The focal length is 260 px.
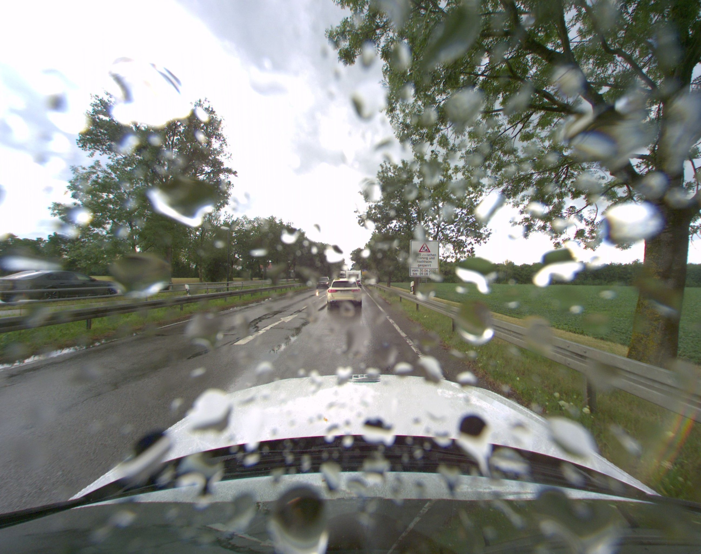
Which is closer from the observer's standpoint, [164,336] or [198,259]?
[164,336]

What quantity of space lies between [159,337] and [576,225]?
14.3 meters

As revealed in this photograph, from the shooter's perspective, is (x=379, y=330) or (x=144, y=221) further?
(x=144, y=221)

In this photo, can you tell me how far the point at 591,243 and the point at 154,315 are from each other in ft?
52.2

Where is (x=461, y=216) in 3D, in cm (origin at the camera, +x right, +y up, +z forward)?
(806, 441, 1987)

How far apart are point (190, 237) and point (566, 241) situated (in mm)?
41374

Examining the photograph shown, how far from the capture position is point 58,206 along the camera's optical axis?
2338 centimetres

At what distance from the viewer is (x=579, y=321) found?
1524 centimetres

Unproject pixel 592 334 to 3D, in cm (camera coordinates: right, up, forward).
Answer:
(1146, -282, 1268)

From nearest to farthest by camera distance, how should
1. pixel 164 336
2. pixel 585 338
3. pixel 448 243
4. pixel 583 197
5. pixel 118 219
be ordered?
1. pixel 164 336
2. pixel 583 197
3. pixel 585 338
4. pixel 448 243
5. pixel 118 219

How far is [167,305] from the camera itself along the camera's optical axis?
1015 cm

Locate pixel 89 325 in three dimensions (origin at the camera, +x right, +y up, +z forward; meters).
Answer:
(-8.04, -1.50, 7.95)

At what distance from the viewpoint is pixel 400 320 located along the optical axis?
896 cm

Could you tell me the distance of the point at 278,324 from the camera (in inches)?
334

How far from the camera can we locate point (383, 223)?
2294 centimetres

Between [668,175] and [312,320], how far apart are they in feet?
30.6

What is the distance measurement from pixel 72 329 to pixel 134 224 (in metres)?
30.5

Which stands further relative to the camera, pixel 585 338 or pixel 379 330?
pixel 585 338

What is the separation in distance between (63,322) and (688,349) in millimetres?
19934

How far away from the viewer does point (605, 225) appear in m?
9.79

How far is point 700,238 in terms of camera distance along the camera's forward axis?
23.4 ft

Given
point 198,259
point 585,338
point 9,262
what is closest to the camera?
point 585,338

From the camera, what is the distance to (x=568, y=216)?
9846 millimetres
